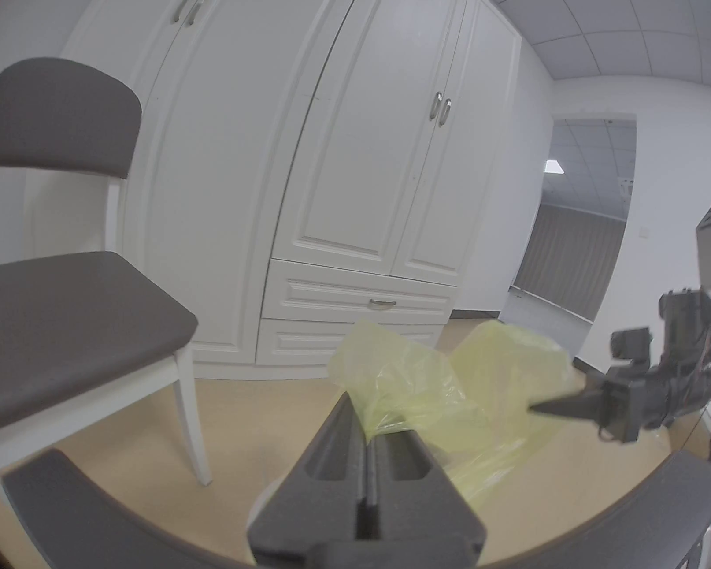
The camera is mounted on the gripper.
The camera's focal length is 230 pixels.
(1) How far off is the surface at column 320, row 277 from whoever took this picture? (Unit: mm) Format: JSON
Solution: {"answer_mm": 676}
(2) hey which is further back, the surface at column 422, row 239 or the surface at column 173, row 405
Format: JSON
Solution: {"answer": "surface at column 422, row 239"}
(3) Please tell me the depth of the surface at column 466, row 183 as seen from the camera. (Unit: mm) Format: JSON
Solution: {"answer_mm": 769}
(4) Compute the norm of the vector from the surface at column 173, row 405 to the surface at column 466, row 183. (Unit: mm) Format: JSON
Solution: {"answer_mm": 1232}
